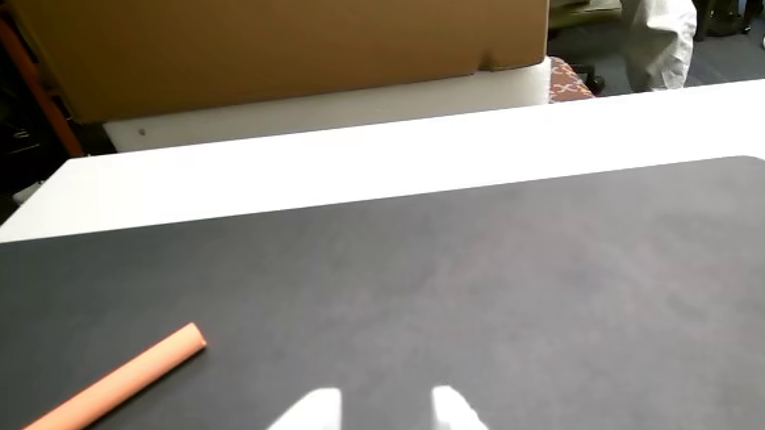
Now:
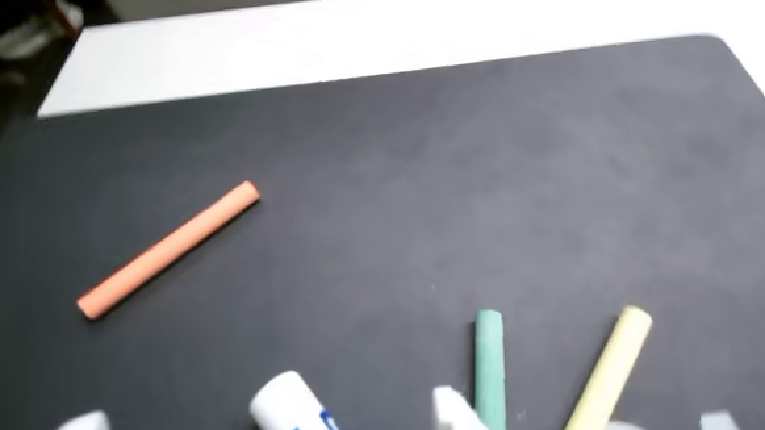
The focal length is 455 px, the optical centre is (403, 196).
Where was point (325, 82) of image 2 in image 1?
[315, 205]
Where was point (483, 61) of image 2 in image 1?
[494, 183]
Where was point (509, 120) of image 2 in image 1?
[531, 246]
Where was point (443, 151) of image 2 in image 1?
[451, 282]
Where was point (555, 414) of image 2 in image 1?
out of view
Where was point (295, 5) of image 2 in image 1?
[293, 135]
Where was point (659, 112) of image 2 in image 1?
[715, 237]
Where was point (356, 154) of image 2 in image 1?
[343, 285]
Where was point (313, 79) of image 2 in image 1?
[302, 203]
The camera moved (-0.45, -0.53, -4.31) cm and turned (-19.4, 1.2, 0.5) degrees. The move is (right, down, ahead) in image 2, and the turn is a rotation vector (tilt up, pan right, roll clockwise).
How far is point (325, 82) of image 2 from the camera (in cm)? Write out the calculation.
Same point in image 1: (315, 205)
Lens distortion: small
Without the rotation = (315, 205) rotated by (19.4, -1.2, -0.5) degrees = (299, 46)
Parallax in y = 46 − 82 = -36 px
Pixels from centre = 46 − 196 = -150 px
Depth = (focal length × move down − pixels from centre × move ahead) / parallax = (455 × (-0.53) − (-150) × (-4.31)) / (-36) = (-241.15 − 646.5) / (-36) = -887.65 / (-36) = 24.7 cm
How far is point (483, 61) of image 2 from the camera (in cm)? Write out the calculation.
Same point in image 1: (494, 183)
Lens distortion: small
Without the rotation = (494, 183) rotated by (19.4, -1.2, -0.5) degrees = (489, 21)
Parallax in y = 21 − 61 = -40 px
Pixels from centre = 21 − 196 = -175 px
Depth = (focal length × move down − pixels from centre × move ahead) / parallax = (455 × (-0.53) − (-175) × (-4.31)) / (-40) = (-241.15 − 754.25) / (-40) = -995.4 / (-40) = 24.9 cm
